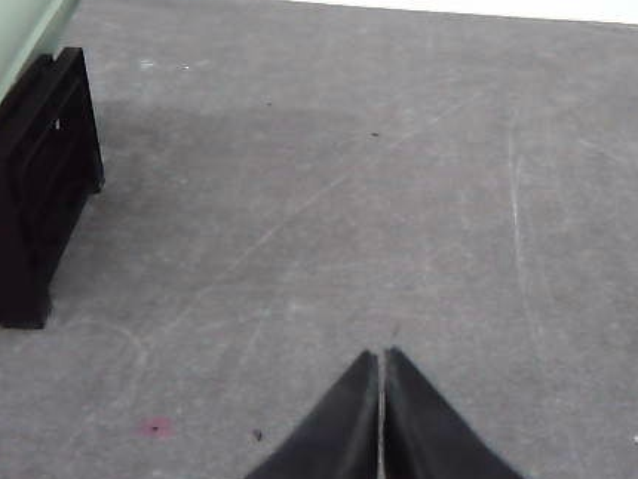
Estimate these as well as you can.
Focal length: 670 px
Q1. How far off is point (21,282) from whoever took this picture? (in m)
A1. 0.280

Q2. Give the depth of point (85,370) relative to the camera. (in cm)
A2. 27.5

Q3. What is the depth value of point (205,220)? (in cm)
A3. 36.1

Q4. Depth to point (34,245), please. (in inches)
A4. 11.3

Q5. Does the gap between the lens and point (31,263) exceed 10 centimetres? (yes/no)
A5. Yes.

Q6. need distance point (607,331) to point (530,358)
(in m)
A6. 0.045

